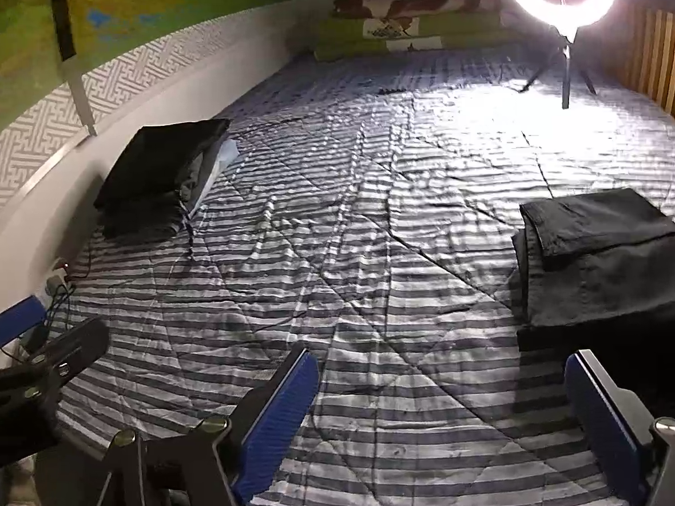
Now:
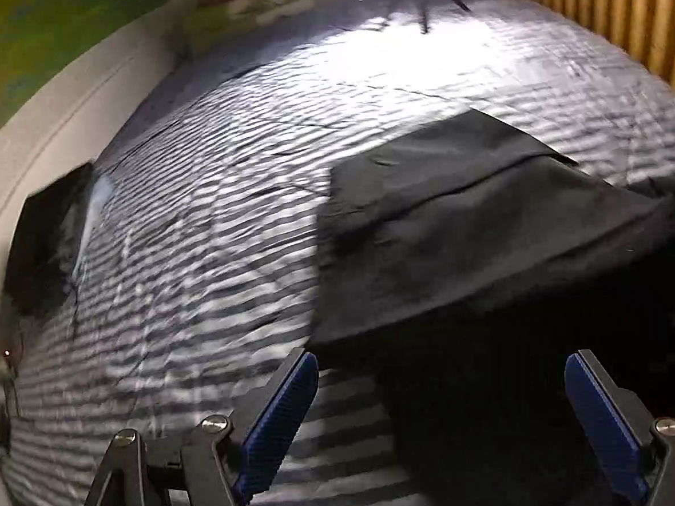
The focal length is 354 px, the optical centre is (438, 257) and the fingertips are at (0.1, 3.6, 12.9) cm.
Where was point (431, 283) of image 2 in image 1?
[620, 299]
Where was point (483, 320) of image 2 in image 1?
[658, 327]
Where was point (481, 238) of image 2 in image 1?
[650, 278]
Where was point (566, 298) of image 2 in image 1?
out of view
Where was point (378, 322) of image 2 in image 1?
[585, 318]
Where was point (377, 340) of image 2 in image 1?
[577, 332]
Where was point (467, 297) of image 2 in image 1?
[647, 310]
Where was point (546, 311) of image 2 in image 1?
out of view
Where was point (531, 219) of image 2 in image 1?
out of view
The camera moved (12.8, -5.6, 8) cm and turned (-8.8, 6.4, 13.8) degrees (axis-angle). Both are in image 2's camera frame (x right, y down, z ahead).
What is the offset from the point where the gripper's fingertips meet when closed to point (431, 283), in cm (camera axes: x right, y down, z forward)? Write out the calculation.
Match in image 1: (620, 299)
Lens distortion: too large to triangulate
Depth by eye ≈ 20.6 cm
Right of the camera = (x - centre x) · depth / focal length = (431 - 438) · 20.6 / 354 = -0.4 cm
Down from the camera = (y - centre y) · depth / focal length = (283 - 257) · 20.6 / 354 = 1.5 cm
From the fingertips = (right, down, depth) - fingertips = (-0.4, 1.5, 20.6) - (0.1, 3.6, 12.9) = (-0.5, -2.1, 7.7) cm
Would the fingertips close on that exact spot? no
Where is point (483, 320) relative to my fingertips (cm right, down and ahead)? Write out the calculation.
Match in image 1: (658, 327)
Lens distortion: too large to triangulate
Depth by eye ≈ 18.1 cm
Right of the camera = (x - centre x) · depth / focal length = (483 - 438) · 18.1 / 354 = 2.3 cm
Down from the camera = (y - centre y) · depth / focal length = (320 - 257) · 18.1 / 354 = 3.2 cm
From the fingertips = (right, down, depth) - fingertips = (2.3, 3.2, 18.1) - (0.1, 3.6, 12.9) = (2.2, -0.4, 5.2) cm
Would the fingertips close on that exact spot? no
